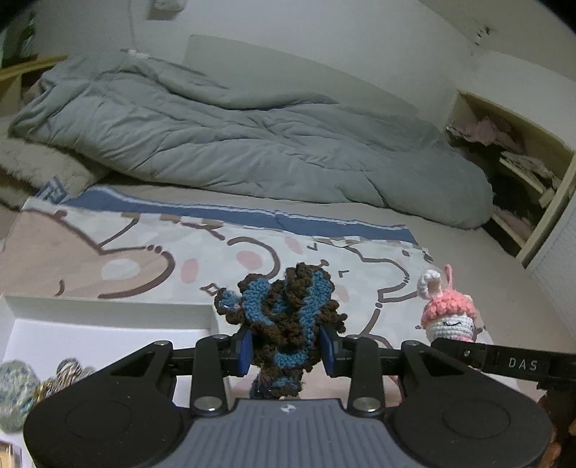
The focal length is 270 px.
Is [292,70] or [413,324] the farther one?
[292,70]

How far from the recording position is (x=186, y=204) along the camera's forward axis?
548mm

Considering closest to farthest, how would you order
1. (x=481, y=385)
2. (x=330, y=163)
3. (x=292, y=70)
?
(x=481, y=385) → (x=330, y=163) → (x=292, y=70)

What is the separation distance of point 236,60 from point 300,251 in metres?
0.87

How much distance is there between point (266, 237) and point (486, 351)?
1.396 feet

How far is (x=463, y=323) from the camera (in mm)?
193

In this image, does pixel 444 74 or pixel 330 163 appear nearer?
pixel 330 163

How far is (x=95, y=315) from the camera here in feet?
0.87

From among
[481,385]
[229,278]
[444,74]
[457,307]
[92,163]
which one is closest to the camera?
[481,385]

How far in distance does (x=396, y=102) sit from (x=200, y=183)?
1.08 m

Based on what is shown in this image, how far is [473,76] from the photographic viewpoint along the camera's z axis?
966 millimetres

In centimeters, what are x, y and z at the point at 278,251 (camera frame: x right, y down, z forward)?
(-1.7, -2.2, 49.0)

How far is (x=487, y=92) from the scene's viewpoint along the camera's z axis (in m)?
0.91

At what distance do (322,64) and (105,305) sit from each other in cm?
116.2

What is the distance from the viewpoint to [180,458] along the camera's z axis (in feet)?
0.13

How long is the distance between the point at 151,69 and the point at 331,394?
943 millimetres

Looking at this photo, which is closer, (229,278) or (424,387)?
(424,387)

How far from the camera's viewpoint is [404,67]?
3.181 feet

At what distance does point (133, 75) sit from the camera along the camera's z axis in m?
0.56

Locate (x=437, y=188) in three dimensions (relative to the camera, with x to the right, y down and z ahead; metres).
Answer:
(0.585, -0.293, 0.906)

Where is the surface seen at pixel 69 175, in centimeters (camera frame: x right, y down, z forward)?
(-48.6, -19.5, 42.7)

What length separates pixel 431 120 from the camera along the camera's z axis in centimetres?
119.6

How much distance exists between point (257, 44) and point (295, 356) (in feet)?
3.79
